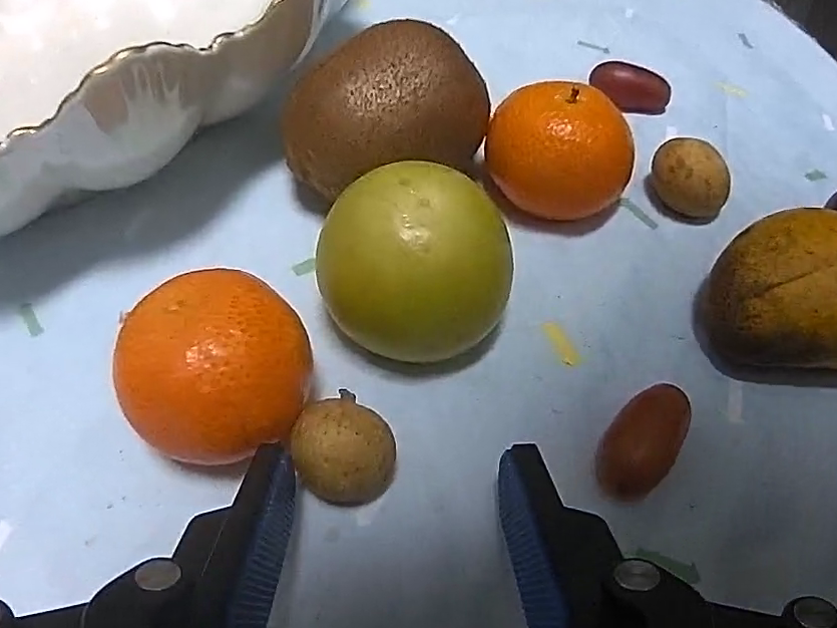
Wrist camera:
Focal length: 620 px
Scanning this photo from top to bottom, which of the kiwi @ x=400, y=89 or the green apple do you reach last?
the green apple

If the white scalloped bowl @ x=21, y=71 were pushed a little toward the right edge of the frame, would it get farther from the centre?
no

